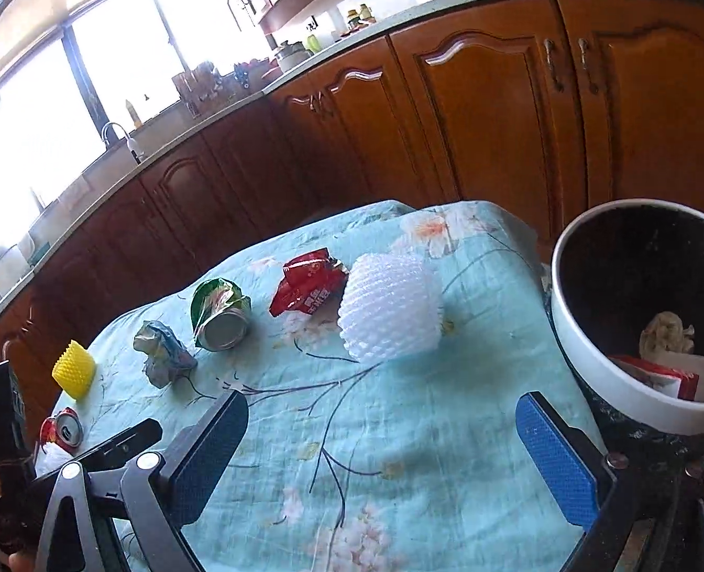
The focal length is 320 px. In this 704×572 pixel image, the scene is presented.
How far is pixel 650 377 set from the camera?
139 millimetres

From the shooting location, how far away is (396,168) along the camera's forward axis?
102.5cm

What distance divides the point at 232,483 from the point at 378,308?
0.543ft

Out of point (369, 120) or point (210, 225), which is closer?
point (369, 120)

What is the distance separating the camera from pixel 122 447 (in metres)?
0.168

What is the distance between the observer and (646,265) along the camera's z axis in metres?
0.205

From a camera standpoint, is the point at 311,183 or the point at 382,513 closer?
the point at 382,513

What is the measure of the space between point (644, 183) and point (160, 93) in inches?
85.46

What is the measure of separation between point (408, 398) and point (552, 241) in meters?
0.739

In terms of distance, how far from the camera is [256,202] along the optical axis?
4.839 feet

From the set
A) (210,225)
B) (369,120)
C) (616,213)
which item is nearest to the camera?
(616,213)

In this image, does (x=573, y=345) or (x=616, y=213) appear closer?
(x=573, y=345)

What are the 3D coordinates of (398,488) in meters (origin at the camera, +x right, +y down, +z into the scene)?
(0.023, 0.108, 0.146)

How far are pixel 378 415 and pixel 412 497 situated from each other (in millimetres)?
59

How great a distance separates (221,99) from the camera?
1.460 metres

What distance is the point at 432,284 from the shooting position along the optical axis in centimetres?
19.6

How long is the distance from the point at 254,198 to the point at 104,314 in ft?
3.050

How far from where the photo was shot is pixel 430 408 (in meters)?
0.176

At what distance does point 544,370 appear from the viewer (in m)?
0.157

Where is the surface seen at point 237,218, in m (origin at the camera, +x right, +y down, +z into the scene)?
(-0.551, -0.325, 1.449)

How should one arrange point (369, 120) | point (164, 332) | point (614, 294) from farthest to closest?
point (369, 120) > point (164, 332) > point (614, 294)

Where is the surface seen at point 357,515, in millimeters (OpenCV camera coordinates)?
(0, 124, 143)

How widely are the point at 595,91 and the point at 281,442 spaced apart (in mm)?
699
